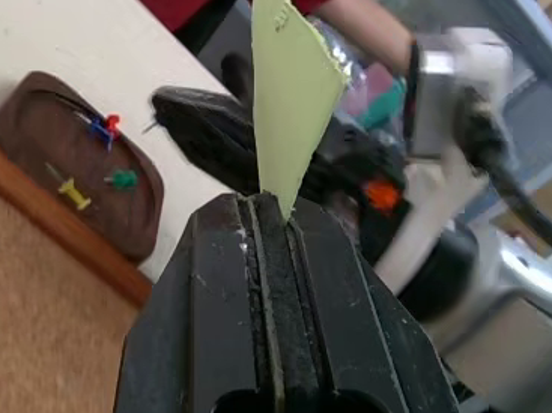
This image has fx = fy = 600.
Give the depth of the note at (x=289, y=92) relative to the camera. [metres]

0.096 metres

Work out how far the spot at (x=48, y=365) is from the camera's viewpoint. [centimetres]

18.1 centimetres

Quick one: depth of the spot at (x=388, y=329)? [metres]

0.068 metres

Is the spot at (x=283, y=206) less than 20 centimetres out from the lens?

Yes

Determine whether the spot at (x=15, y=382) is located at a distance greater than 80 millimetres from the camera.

Yes

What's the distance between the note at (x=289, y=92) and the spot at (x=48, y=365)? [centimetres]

13.2 centimetres

